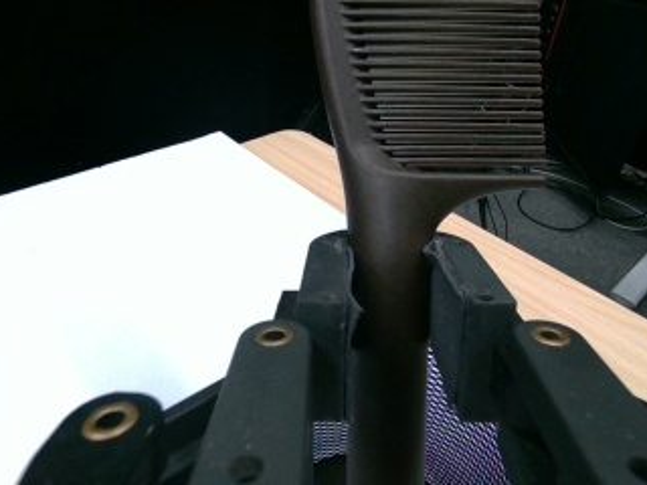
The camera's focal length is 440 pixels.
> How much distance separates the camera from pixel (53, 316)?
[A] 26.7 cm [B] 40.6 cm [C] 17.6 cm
A
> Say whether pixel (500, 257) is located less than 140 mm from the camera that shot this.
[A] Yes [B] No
B
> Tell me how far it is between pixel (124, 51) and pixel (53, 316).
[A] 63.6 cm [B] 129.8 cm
A
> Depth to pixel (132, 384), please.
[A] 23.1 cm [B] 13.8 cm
A
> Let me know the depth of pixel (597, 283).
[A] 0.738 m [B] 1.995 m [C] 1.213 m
C
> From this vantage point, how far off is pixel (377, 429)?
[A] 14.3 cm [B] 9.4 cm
B
